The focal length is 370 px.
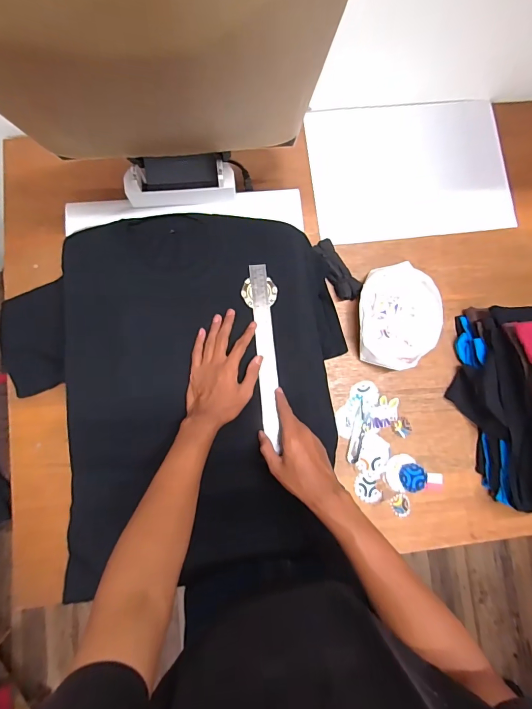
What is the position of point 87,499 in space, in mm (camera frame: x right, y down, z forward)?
(-300, 243, 614)

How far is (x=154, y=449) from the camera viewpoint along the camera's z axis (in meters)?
0.675

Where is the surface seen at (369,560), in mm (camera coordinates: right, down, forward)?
(127, 252, 447)

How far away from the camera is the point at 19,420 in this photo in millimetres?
664

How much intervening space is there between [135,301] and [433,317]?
559 mm

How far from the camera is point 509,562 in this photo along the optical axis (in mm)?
1476

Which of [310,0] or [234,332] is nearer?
[310,0]

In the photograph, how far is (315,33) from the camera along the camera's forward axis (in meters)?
0.375

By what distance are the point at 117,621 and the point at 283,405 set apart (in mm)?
330

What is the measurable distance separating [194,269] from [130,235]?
0.394ft

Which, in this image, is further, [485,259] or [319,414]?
[485,259]

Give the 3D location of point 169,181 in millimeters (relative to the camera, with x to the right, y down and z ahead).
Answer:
(-176, -316, 666)

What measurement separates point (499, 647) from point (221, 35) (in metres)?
2.050

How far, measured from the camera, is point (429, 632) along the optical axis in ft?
1.297

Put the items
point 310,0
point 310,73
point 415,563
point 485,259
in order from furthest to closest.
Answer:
point 415,563, point 485,259, point 310,73, point 310,0

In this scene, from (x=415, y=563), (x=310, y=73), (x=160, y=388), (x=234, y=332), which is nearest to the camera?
(x=310, y=73)

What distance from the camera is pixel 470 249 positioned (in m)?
0.766

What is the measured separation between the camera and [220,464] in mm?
719

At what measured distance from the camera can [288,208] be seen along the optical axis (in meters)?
0.666

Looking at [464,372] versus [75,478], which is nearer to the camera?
[75,478]

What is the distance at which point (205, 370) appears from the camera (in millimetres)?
578

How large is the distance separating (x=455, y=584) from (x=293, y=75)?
1779 mm

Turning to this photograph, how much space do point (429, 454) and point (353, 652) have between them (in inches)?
17.50
